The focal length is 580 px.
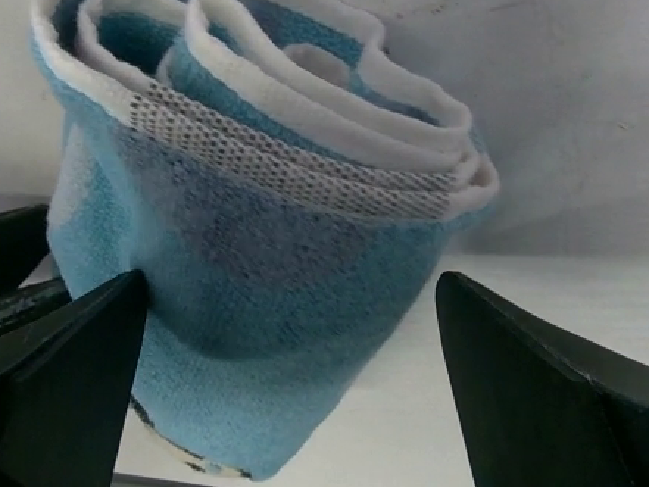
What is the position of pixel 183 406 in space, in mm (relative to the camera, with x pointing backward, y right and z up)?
(-155, -38, -44)

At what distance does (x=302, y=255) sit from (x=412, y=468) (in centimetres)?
16.1

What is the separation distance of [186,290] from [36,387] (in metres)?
0.05

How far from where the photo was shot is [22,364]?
8.5cm

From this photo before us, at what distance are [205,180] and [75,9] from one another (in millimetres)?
47

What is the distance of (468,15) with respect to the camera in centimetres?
12.0

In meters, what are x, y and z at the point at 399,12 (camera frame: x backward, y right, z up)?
(-0.123, 0.016, 0.050)

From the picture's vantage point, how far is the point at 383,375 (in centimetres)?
20.7

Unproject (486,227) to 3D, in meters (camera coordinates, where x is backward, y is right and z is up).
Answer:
(-0.153, 0.042, 0.004)

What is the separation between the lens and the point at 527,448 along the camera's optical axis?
9.5 cm

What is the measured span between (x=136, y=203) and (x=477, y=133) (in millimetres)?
79

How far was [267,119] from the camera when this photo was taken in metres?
0.10

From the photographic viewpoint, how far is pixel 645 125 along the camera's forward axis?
0.12 m

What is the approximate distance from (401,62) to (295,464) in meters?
0.20

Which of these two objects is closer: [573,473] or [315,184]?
[573,473]

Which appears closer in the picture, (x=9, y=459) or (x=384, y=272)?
(x=9, y=459)

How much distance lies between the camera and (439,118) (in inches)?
4.61

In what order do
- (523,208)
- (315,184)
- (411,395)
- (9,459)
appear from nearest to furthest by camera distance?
1. (9,459)
2. (315,184)
3. (523,208)
4. (411,395)

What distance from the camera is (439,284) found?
0.496 feet

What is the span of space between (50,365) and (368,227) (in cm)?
5.9

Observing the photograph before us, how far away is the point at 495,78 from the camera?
0.417 ft

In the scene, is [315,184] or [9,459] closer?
[9,459]

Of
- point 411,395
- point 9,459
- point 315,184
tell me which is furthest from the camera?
point 411,395
